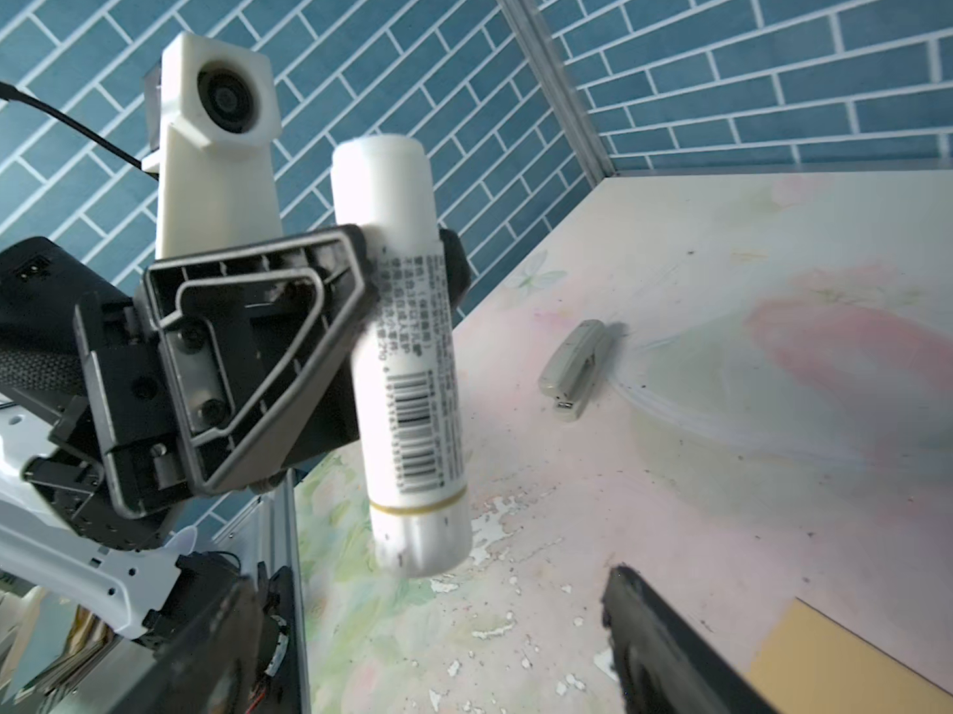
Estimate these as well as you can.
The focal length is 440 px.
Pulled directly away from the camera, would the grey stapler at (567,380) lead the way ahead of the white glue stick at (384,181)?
Yes
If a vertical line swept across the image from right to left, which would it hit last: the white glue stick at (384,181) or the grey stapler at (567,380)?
The white glue stick
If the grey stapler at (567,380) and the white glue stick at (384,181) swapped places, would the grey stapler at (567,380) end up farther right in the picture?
No
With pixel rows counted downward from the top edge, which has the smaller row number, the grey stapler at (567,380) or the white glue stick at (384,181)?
The white glue stick
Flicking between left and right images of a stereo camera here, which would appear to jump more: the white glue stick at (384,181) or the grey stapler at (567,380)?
The white glue stick
